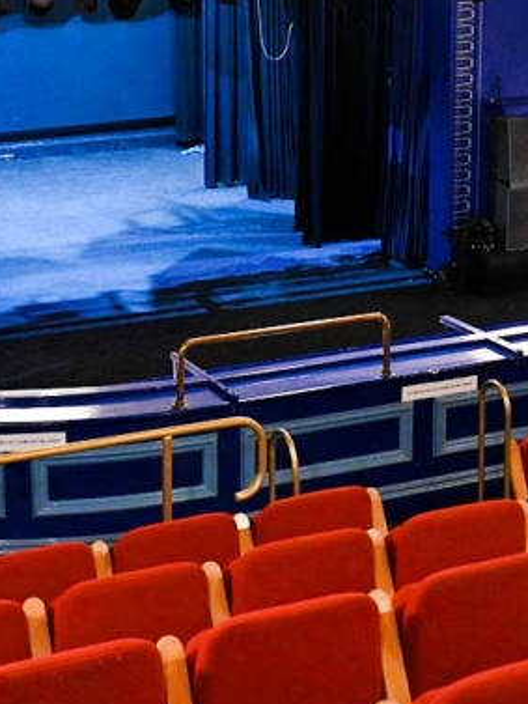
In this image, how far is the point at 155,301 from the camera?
13.8 metres

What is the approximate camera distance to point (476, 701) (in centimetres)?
356

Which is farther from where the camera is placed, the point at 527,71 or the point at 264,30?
the point at 264,30

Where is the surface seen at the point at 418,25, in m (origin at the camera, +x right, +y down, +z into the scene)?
(1.37, -2.89, 14.45)

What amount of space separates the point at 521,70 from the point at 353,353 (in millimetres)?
7195

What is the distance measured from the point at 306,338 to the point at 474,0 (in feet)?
10.3

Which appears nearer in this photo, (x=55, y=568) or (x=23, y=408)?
(x=55, y=568)

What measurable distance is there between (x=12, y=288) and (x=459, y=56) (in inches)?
172

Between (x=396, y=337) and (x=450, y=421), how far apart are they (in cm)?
530

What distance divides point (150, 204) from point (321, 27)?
10.4 ft

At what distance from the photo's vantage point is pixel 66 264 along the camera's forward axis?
14.8 metres

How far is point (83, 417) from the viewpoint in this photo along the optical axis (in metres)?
7.37

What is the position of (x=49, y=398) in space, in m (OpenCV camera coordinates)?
(-0.99, 0.21, 7.74)

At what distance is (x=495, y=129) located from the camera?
1422 cm

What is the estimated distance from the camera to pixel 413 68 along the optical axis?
14596mm

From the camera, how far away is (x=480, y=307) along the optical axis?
13.9 metres

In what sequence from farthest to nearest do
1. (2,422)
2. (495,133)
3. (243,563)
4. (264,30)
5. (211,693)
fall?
(264,30) > (495,133) > (2,422) > (243,563) > (211,693)

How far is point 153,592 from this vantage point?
4.88 metres

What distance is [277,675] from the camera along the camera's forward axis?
4.16 meters

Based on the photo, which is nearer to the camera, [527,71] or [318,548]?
[318,548]

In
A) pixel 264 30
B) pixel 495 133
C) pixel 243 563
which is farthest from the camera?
pixel 264 30

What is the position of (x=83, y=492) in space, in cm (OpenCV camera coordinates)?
(-81, 62, 749)

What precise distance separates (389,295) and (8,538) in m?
7.13
